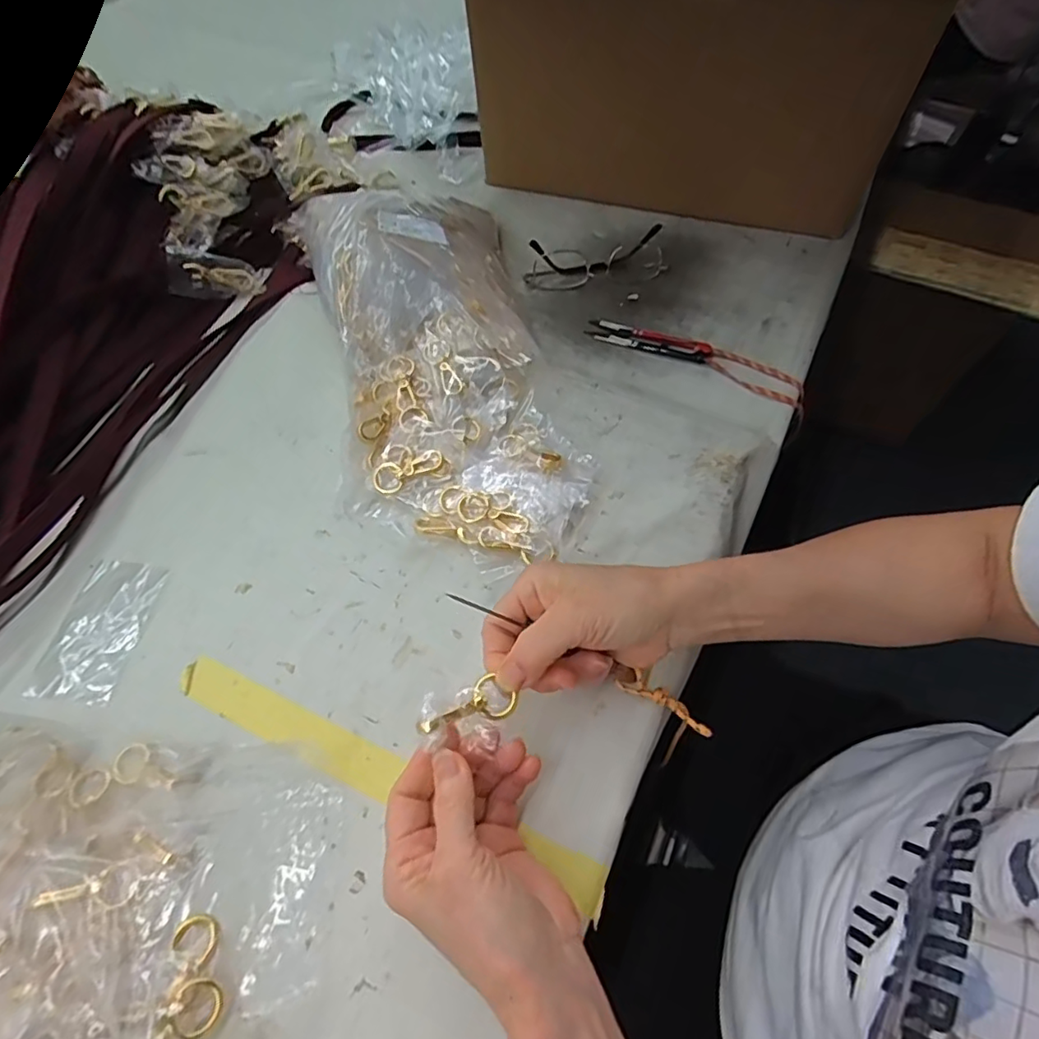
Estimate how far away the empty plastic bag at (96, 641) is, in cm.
36.6
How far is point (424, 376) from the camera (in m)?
0.382
